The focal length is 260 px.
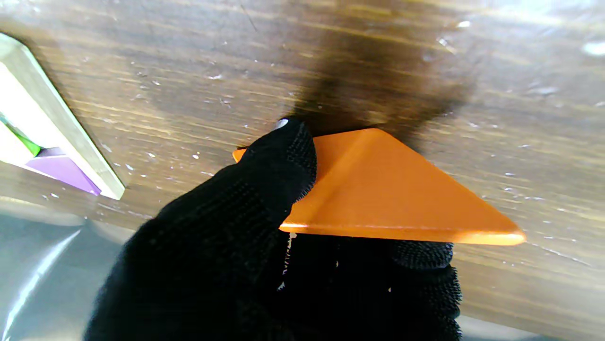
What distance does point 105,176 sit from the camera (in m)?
0.170

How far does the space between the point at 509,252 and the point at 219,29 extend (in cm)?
17.8

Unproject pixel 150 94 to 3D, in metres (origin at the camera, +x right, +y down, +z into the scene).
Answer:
(-0.054, -0.032, 0.095)

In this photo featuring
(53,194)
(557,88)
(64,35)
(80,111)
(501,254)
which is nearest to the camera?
(557,88)

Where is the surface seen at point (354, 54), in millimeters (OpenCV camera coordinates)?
(14, -30, 62)

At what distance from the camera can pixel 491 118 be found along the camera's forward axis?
0.069 m

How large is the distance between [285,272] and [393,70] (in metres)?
0.089

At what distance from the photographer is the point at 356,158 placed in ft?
0.284

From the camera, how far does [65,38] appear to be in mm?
80

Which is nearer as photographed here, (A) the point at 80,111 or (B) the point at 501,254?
(A) the point at 80,111

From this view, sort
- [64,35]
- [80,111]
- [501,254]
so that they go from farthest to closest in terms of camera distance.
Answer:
[501,254]
[80,111]
[64,35]

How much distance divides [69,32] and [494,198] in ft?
0.517

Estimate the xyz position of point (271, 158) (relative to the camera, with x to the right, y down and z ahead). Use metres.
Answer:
(-0.007, -0.007, 0.077)

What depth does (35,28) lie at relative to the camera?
7.9 cm

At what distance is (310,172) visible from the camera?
0.277 ft

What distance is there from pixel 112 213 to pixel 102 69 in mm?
323

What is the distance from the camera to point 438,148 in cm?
8.3

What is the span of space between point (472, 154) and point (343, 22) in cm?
5.9

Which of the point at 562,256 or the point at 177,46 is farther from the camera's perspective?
the point at 562,256

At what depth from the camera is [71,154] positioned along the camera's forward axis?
5.37 inches

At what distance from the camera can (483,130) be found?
7.3 centimetres

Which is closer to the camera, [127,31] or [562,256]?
[127,31]

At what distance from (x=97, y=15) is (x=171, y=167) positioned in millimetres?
92
